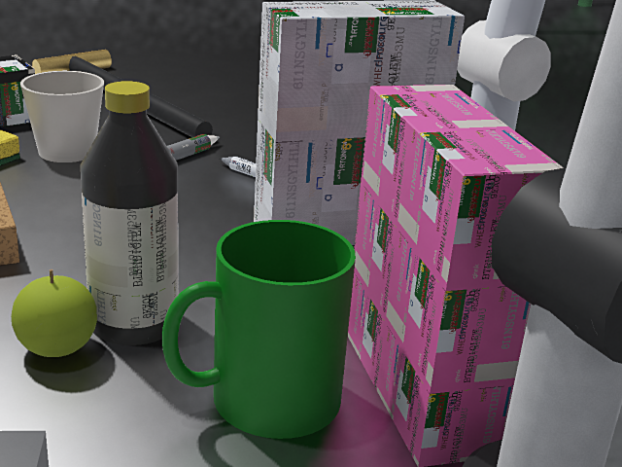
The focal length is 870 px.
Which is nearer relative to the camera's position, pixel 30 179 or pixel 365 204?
pixel 365 204

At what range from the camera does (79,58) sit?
1214 mm

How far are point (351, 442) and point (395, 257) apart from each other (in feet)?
0.403

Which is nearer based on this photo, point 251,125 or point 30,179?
point 30,179

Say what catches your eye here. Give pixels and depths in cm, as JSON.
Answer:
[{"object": "bottle", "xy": [130, 220], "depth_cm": 59.9}, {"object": "box", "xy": [438, 267], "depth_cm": 49.8}]

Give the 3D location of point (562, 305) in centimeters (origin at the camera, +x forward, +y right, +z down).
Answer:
(40.7, 11.6, 3.3)

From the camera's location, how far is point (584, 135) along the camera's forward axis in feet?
1.304

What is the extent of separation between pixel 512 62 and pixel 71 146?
0.466m

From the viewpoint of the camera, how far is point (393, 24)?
72.6 centimetres

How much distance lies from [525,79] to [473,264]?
418 millimetres

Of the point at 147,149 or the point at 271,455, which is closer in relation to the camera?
the point at 271,455

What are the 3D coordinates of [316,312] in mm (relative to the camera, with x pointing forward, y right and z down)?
(527, 3, 48)

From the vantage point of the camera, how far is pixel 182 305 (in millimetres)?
532

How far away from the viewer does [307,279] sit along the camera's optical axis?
60.4 centimetres

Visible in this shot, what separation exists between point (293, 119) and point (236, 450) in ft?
0.986

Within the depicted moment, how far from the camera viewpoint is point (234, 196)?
89.5 cm

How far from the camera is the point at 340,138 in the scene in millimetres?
758

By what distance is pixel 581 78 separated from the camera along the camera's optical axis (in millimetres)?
1371
